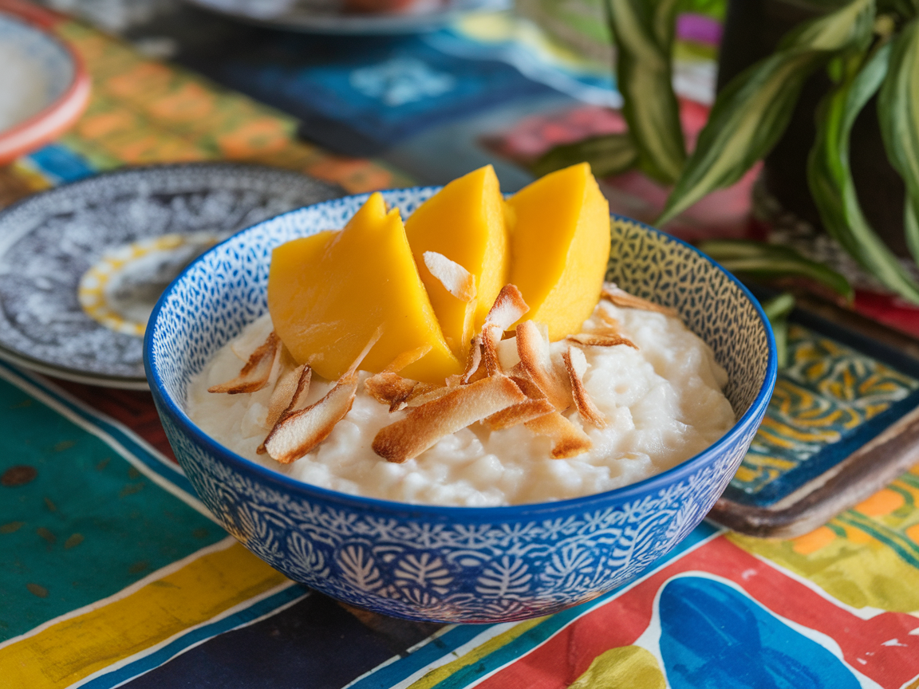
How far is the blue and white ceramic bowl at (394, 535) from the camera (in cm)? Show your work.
Edges: (143, 365), (762, 421)
Actual size ~ 13.4 cm
Apparent size = sqrt((762 - 143)**2 + (421 - 365)**2) = 622 px
Focal length ~ 1370 px
Depth = focal length * actual size / apparent size = 1370 * 13.4 / 622 = 29.5 cm
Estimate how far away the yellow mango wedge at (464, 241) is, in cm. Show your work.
Edges: (415, 211), (465, 363)
Actual size ~ 4.0 cm
Apparent size = sqrt((465 - 415)**2 + (363 - 211)**2) = 160 px
Depth = focal length * actual size / apparent size = 1370 * 4.0 / 160 = 34.2 cm
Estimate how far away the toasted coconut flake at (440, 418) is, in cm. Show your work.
Edges: (376, 453), (513, 381)
Actual size ~ 3.5 cm
Apparent size = sqrt((513 - 376)**2 + (453 - 381)**2) = 155 px
Depth = focal length * actual size / apparent size = 1370 * 3.5 / 155 = 30.9 cm
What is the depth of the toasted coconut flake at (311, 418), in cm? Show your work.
Edges: (266, 451), (357, 374)
Actual size ~ 2.7 cm
Apparent size = sqrt((357 - 266)**2 + (451 - 374)**2) = 119 px
Depth = focal length * actual size / apparent size = 1370 * 2.7 / 119 = 31.1 cm
